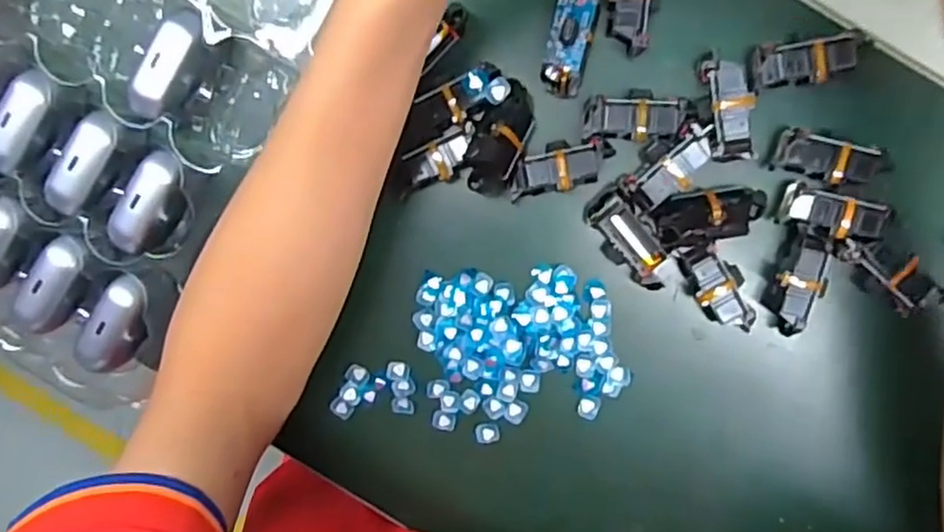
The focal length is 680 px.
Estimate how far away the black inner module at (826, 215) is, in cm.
33.6
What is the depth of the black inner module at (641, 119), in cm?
34.0
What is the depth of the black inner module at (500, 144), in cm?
34.2
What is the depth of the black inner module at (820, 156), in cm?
33.3
